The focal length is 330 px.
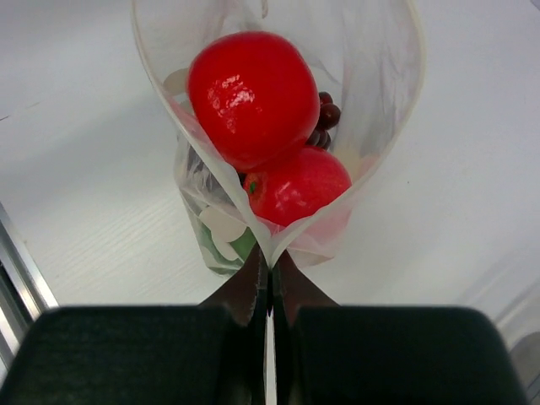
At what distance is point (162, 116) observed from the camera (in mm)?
373

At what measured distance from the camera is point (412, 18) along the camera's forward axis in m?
0.431

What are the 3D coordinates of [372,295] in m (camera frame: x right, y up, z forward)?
(0.104, -0.094, 0.347)

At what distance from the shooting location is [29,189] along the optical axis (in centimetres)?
34.2

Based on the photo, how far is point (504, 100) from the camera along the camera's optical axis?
0.417 meters

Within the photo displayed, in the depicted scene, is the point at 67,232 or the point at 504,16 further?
the point at 504,16

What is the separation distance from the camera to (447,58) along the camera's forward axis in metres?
0.425

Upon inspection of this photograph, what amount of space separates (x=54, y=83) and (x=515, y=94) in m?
0.563

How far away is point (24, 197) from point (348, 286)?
35.0 cm

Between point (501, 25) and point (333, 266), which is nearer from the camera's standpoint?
point (333, 266)

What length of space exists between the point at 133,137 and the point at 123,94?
2.22 inches

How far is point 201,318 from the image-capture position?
0.034 meters

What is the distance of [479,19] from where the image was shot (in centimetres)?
44.3

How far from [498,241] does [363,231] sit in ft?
0.521

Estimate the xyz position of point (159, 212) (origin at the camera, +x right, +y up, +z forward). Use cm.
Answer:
(-12.0, -0.6, 34.8)

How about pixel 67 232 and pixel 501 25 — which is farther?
pixel 501 25

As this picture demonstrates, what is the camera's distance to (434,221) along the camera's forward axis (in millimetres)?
372

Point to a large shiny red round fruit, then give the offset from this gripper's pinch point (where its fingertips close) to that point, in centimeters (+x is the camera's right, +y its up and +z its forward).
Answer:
(246, 96), offset (-1.2, 7.5, 1.8)
